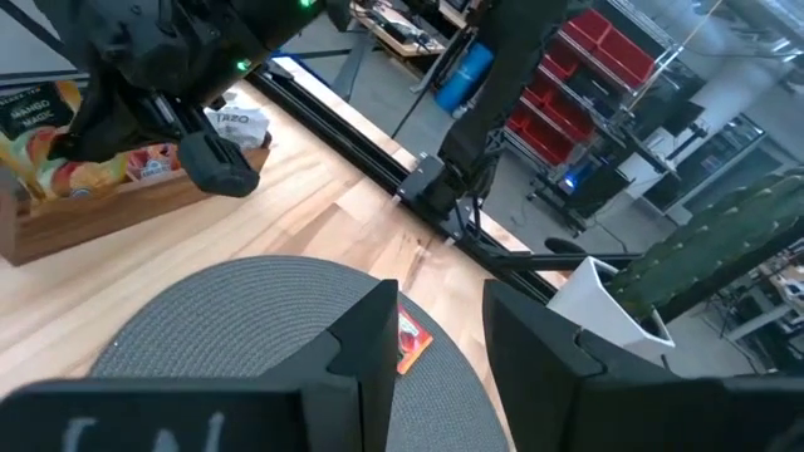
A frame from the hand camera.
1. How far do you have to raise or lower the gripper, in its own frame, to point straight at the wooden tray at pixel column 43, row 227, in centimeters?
3.8 down
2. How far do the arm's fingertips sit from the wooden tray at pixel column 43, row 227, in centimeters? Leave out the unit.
30.9
